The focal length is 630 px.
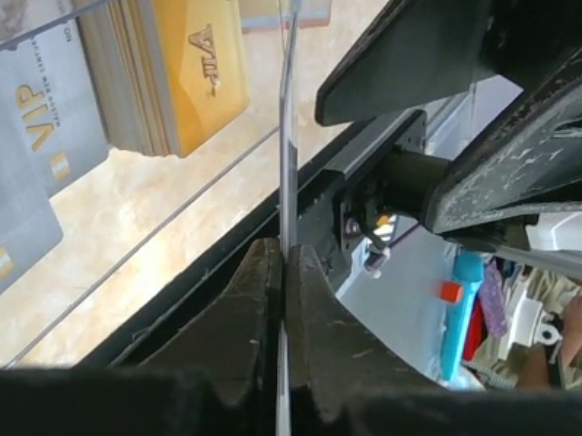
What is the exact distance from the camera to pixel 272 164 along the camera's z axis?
0.431m

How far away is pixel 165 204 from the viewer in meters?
0.342

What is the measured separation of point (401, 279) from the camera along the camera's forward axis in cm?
76.5

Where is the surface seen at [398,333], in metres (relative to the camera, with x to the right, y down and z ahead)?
(0.138, 0.147, 0.822)

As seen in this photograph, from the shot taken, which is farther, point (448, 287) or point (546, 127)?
point (448, 287)

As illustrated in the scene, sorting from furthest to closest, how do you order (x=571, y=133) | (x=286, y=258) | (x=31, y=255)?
(x=31, y=255) → (x=571, y=133) → (x=286, y=258)

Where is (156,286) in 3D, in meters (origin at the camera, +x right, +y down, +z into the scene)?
(-0.075, 0.038, 0.355)

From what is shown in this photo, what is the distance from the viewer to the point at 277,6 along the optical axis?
37.4 centimetres

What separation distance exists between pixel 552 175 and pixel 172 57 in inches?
6.06

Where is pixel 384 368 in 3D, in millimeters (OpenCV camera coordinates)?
(11, 18, 79)

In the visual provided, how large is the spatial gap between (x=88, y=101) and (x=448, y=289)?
2.614ft

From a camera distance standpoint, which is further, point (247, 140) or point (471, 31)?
point (247, 140)

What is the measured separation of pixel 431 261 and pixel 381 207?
290mm

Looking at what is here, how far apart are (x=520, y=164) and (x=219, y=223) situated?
0.856 ft

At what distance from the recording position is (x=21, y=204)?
213 mm

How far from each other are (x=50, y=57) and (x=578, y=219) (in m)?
0.409

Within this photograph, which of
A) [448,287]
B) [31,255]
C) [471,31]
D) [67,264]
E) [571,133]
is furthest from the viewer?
[448,287]

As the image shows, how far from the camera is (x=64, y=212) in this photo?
280 mm

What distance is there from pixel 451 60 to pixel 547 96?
60mm

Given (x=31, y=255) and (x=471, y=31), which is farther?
(x=31, y=255)

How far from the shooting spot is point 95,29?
0.248 m

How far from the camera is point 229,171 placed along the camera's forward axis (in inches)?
15.31

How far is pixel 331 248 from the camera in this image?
0.541 metres
